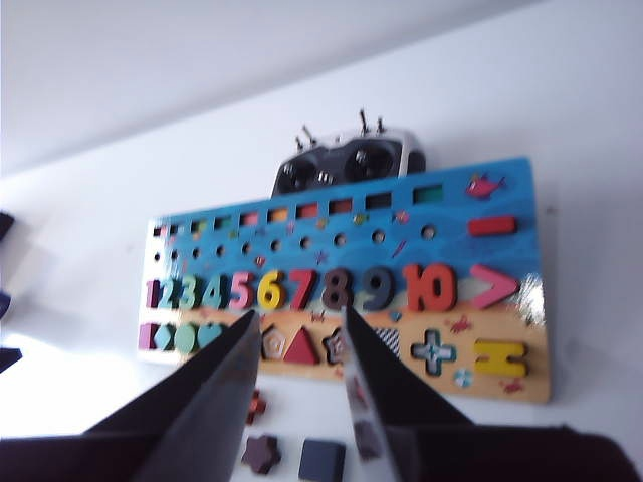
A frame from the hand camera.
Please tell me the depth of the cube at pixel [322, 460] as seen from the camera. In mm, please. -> 353
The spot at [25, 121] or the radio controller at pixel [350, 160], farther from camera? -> spot at [25, 121]
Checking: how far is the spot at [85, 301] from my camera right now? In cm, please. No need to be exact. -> 69
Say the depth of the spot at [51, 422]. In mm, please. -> 595
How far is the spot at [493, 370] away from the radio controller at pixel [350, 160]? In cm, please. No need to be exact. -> 24
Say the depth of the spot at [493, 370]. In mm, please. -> 314
